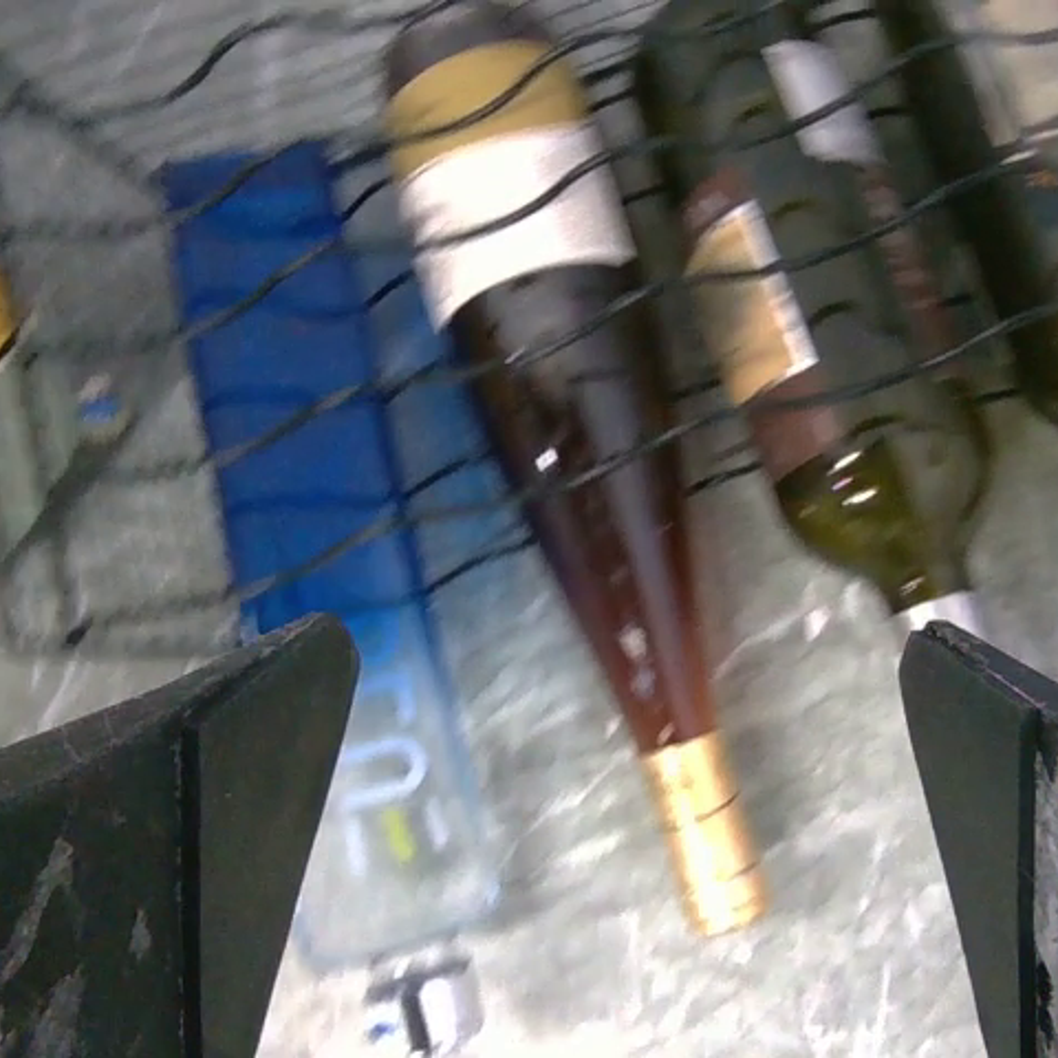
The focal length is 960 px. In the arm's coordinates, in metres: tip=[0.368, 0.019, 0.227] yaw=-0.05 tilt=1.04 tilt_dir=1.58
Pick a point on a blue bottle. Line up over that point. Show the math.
Blue bottle: pixel (342, 530)
Spot straight below the gripper: (702, 669)
Gap right in the picture ≈ -0.117 m
Gap up in the picture ≈ 0.044 m
Picture right, in the arm's axes = (cos(yaw), sin(yaw)) = (cos(-0.05), sin(-0.05)) = (0.999, -0.050)
Picture up, in the arm's axes = (-sin(yaw), cos(yaw)) = (0.050, 0.999)
Move = gap right × picture right + gap up × picture up = -0.117 × (0.999, -0.050) + 0.044 × (0.050, 0.999) = (-0.115, 0.050) m
New position = tip + move = (0.368, 0.019) + (-0.115, 0.050) = (0.253, 0.069) m
Distance to move = √((-0.115)² + 0.050²) = 0.125 m
Lined up before the move (within 0.02 m)? 0.125 ≥ 0.02, so no
